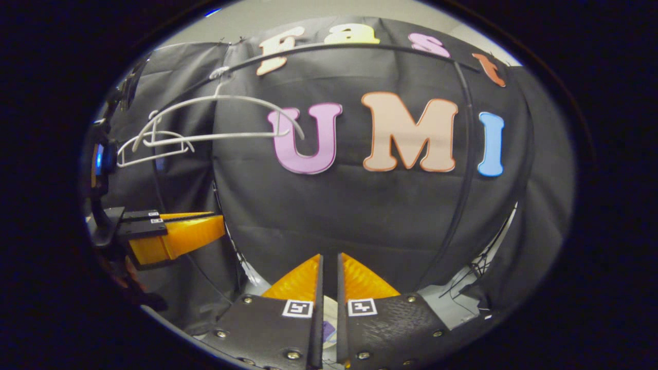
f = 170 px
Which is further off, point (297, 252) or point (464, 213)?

Point (297, 252).

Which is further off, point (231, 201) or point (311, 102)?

Point (231, 201).

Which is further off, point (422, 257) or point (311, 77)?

Point (422, 257).

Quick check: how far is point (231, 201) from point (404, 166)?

784 mm.

